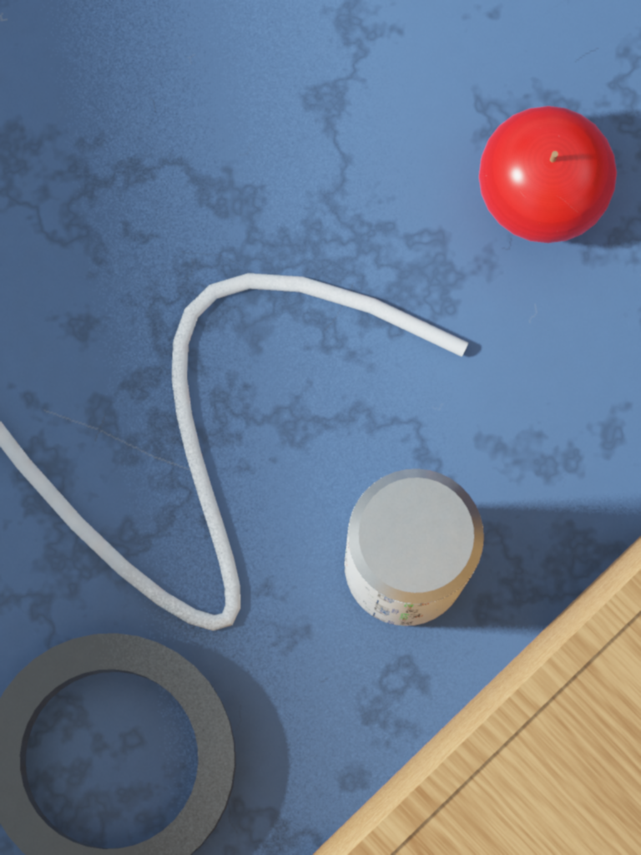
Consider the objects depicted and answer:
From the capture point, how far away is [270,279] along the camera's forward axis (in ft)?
3.915

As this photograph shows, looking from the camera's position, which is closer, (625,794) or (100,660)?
(625,794)

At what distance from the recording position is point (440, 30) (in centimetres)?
121.6

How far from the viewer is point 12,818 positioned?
45.00 inches

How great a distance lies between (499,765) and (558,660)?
0.028 metres

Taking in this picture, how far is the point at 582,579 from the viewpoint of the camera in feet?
3.876

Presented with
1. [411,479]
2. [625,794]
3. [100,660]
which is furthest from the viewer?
[100,660]

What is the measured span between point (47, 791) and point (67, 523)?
0.381ft

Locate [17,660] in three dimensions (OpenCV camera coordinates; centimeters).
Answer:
(-13.2, 10.1, 117.6)

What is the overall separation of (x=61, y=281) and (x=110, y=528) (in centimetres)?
11.3

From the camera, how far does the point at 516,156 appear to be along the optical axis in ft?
3.790

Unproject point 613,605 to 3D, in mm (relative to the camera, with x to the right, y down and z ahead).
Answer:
(68, 42, 629)

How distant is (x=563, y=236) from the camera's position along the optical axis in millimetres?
1170

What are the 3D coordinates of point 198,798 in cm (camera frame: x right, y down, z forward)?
(-5.2, 15.7, 114.4)

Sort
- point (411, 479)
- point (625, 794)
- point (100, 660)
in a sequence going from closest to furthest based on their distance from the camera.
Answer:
point (625, 794) < point (411, 479) < point (100, 660)

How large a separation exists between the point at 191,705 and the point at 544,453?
0.191m

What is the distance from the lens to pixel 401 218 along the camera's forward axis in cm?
120.4

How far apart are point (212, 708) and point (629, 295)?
10.27 inches

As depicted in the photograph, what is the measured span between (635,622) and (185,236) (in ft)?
1.980

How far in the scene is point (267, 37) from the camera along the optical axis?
47.86 inches

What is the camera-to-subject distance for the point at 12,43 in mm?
1215

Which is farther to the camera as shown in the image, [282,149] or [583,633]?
[282,149]
